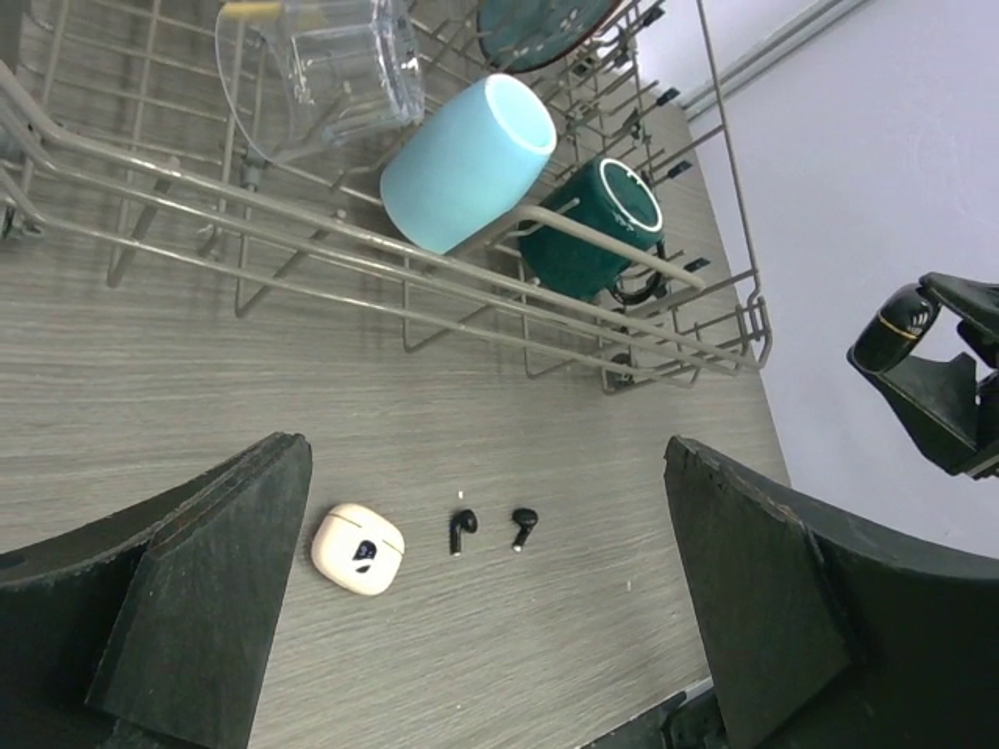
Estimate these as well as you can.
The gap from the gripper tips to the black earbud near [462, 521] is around 28.0 centimetres.
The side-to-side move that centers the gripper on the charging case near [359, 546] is 7.6 centimetres left.
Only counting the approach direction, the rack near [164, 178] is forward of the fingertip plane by 10.1 centimetres.
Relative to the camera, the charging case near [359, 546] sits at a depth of 34.6 centimetres.
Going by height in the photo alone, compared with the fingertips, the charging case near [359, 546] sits lower.
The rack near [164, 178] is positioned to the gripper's left.
